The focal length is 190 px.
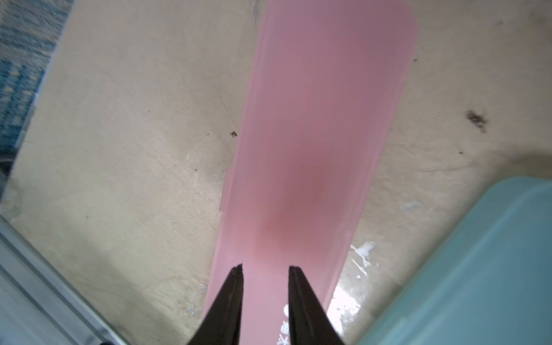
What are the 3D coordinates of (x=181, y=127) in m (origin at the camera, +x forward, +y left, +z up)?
(0.131, 0.058, 0.026)

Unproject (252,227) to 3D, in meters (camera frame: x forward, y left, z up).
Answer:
(0.131, 0.010, -0.038)

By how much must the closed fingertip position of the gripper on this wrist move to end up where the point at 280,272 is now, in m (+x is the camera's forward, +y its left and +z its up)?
(0.036, -0.009, -0.016)

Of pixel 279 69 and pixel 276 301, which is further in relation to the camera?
pixel 276 301

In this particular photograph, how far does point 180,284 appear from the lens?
14.9 cm

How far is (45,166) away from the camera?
0.159 metres

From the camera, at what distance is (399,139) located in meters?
0.108

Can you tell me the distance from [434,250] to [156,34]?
21.3 cm

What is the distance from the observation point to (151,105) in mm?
133

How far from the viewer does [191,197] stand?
0.450ft

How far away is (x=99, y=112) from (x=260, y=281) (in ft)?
0.538

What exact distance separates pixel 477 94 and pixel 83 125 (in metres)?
0.252

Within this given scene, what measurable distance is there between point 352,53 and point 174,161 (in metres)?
0.128

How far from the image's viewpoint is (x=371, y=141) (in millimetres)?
111

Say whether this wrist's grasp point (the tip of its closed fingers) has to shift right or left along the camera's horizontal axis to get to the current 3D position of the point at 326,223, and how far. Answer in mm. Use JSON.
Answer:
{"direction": "right", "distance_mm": 37}

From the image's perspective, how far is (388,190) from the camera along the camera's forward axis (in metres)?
0.113

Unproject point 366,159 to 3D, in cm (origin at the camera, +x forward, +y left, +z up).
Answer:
(11.2, -5.8, 0.4)

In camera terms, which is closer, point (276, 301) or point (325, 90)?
point (325, 90)

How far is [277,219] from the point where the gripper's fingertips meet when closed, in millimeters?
37

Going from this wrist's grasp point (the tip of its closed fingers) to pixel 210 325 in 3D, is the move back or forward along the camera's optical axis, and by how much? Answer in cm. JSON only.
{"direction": "back", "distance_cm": 3.6}

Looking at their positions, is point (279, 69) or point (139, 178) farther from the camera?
point (139, 178)

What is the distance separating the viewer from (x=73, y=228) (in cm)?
16.3

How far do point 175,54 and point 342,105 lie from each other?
0.109 m

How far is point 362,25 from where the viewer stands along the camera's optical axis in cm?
10.4
